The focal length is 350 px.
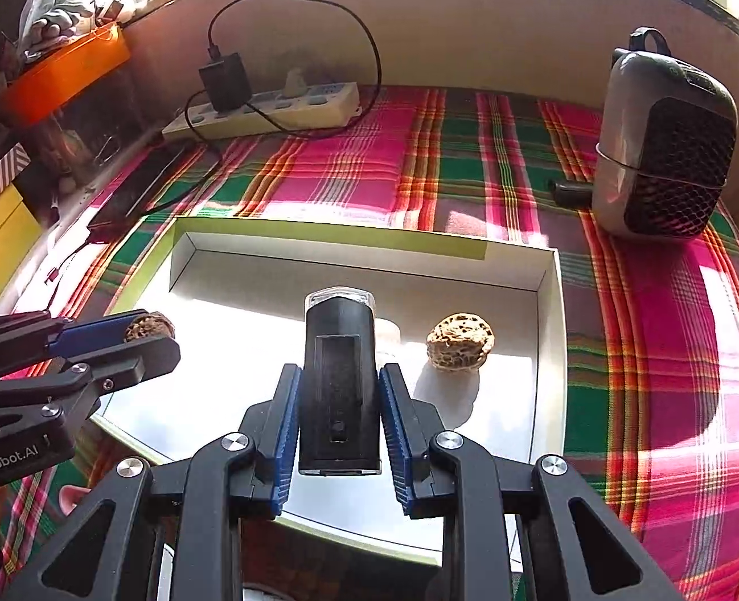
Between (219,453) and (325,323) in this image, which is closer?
(219,453)

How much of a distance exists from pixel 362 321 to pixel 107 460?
0.18 m

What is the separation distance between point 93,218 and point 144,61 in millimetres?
321

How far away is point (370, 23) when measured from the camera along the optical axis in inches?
12.79

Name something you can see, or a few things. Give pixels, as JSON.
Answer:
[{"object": "small grey fan heater", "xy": [667, 139]}]

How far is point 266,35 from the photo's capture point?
35.2cm

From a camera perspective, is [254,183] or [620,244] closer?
[620,244]

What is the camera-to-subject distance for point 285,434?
84mm

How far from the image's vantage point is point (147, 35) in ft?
1.13

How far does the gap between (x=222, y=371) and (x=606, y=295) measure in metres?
0.23

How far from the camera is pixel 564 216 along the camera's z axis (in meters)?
0.23

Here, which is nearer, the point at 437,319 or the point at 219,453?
the point at 219,453

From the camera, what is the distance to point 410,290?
198 mm

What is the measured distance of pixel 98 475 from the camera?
145 millimetres

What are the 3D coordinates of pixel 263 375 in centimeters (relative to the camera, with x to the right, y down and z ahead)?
(-5.6, 4.1, 17.8)

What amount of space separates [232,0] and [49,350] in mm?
468

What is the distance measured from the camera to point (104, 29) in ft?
0.90

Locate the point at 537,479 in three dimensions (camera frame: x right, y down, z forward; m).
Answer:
(0.039, 0.041, 0.067)
